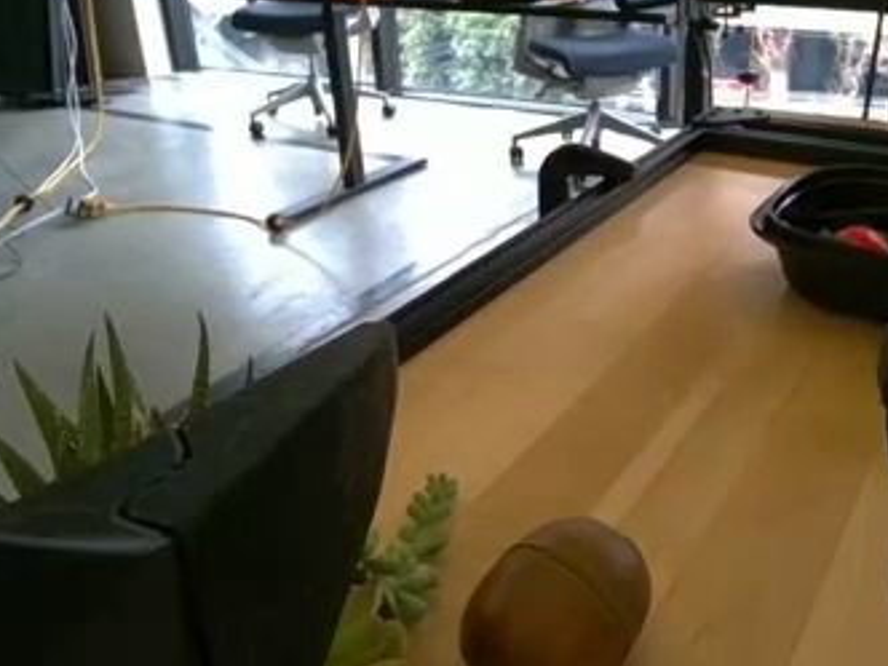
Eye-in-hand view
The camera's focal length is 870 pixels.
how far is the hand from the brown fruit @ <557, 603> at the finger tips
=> 7.0in
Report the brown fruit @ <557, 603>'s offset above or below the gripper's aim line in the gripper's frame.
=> down: 5.6in
